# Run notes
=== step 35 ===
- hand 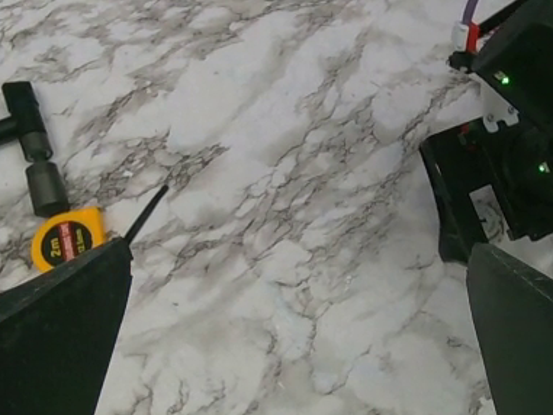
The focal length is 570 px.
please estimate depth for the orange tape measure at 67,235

The camera is separated from the orange tape measure at 67,235 by 47.2 cm.

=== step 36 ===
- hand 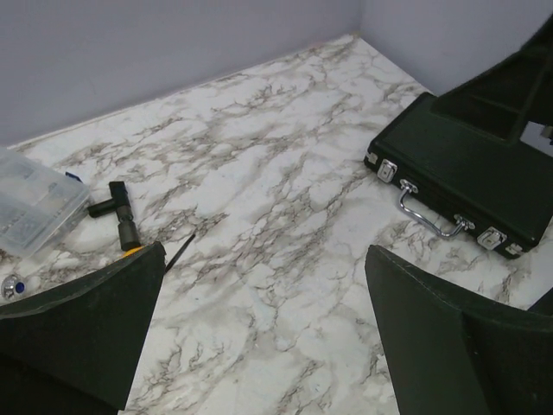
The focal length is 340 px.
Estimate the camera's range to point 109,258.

The distance from the camera to point 109,258 comes out to 50.8 cm.

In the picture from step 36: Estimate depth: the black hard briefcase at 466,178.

The camera sees the black hard briefcase at 466,178 at a depth of 54.8 cm.

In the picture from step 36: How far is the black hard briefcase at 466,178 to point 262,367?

A string stretched from the black hard briefcase at 466,178 to point 262,367 would measure 43.1 cm.

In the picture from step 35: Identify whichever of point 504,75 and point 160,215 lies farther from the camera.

When point 504,75 and point 160,215 are compared by camera distance, the farther is point 160,215.

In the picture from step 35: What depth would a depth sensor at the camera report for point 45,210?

The range from the camera to point 45,210 is 48.1 cm.

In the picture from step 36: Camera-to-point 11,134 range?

The distance from the camera to point 11,134 comes out to 60.8 cm.

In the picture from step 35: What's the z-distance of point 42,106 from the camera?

The scene depth at point 42,106 is 53.5 cm.

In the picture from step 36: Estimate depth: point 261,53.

In camera coordinates, point 261,53 has a depth of 78.2 cm.

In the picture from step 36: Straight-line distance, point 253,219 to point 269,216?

Measured in 3D, the distance from point 253,219 to point 269,216 is 2.6 cm.

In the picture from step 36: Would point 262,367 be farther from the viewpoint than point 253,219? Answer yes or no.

No

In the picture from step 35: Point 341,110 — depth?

Point 341,110 appears at a camera distance of 54.4 cm.

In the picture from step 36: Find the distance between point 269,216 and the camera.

The distance from the camera to point 269,216 is 56.4 cm.

